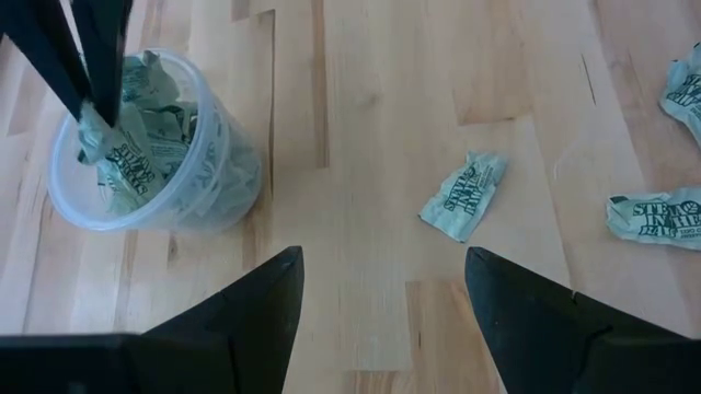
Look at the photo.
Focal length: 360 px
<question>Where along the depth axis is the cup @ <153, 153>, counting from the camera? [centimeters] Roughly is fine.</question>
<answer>Approx. 19 cm.</answer>
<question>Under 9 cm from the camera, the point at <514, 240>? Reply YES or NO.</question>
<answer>NO.</answer>
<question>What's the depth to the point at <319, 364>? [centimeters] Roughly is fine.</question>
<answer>Approx. 21 cm.</answer>
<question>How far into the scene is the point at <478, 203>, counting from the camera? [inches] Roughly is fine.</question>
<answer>Approx. 8 in.</answer>
